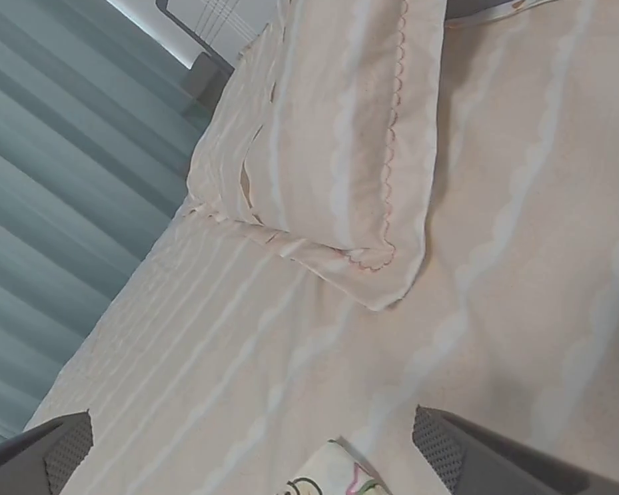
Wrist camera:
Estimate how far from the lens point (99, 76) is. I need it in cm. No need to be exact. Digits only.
105
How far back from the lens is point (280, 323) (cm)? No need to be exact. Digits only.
29
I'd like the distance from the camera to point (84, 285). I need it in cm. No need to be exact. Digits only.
114
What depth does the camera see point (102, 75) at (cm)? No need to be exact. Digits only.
106
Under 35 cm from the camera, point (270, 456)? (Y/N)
Y.
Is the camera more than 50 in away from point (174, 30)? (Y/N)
N.
